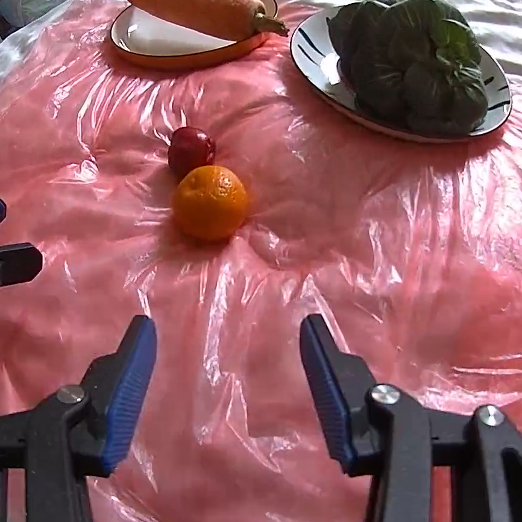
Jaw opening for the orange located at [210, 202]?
4.3 centimetres.
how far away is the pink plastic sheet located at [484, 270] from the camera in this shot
16.6 centimetres.
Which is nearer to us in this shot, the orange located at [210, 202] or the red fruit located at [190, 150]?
The orange.
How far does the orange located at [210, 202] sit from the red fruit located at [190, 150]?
5.2 centimetres.
